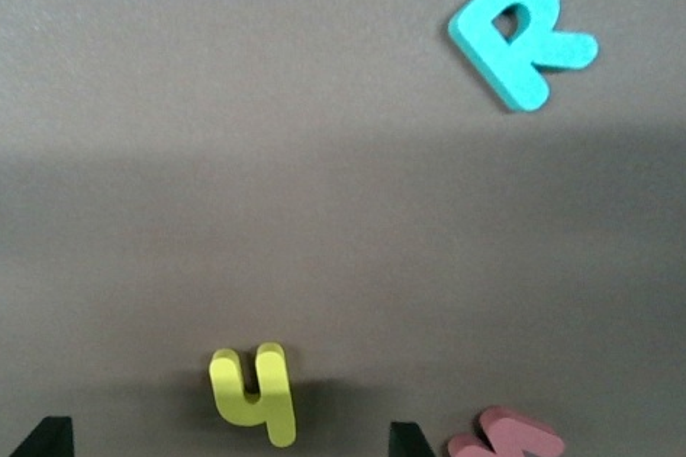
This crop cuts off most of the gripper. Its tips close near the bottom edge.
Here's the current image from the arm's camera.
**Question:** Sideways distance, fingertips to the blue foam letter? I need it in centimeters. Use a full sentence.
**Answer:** The lateral shift required before the jaws line up with the blue foam letter is 7.6 centimetres to the right.

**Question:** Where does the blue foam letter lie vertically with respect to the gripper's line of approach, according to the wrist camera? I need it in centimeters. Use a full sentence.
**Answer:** Relative to where the jaws point in the wrist view, the blue foam letter is 11.1 centimetres up.

